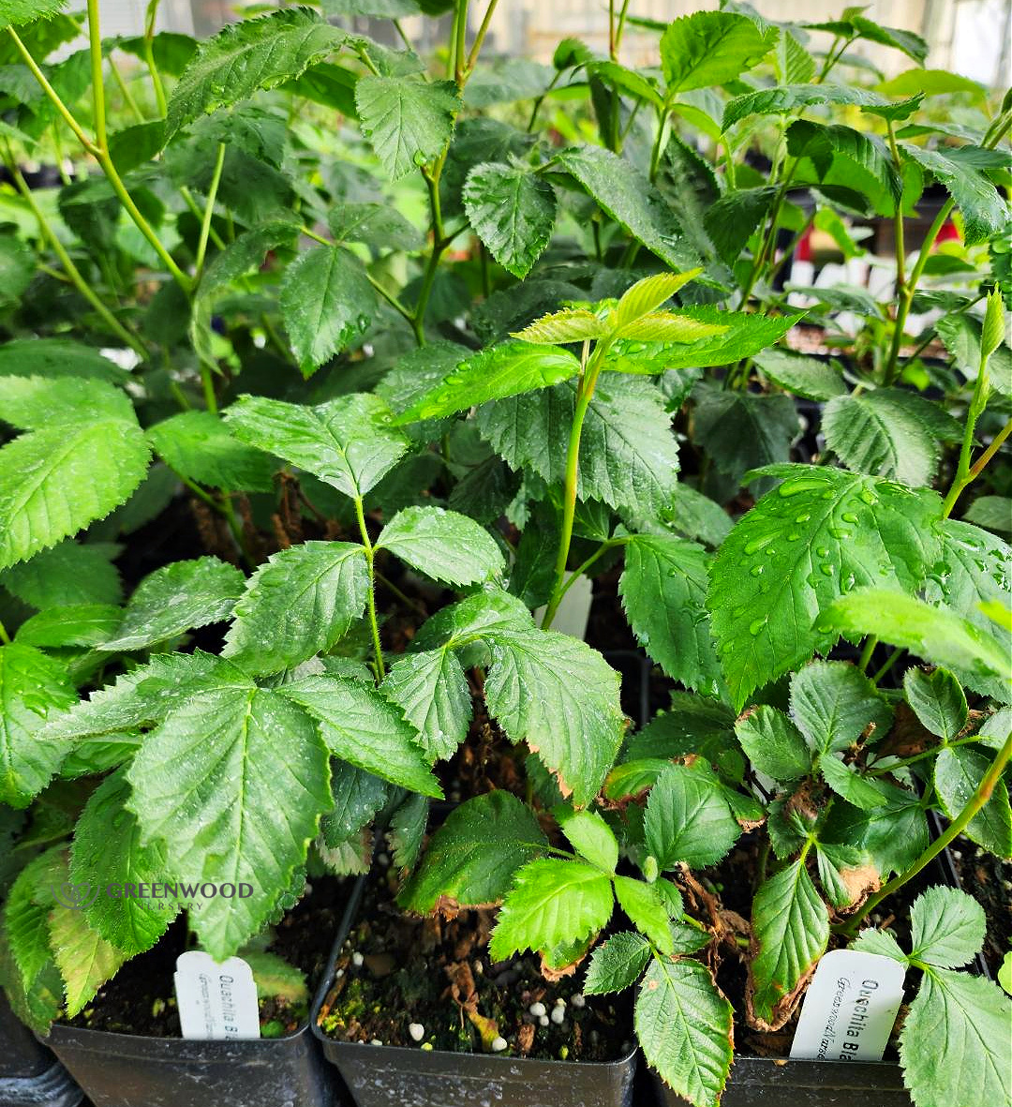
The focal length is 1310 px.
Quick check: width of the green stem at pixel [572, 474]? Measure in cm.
0.3 centimetres
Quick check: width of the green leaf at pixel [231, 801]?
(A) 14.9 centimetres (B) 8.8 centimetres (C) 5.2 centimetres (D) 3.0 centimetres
C
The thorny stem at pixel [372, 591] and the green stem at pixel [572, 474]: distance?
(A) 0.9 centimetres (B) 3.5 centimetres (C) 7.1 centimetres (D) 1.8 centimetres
C
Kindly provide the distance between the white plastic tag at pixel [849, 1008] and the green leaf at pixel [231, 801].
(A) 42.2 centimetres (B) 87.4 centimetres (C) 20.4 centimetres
C
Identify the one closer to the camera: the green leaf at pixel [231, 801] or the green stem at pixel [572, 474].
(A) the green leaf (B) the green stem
A
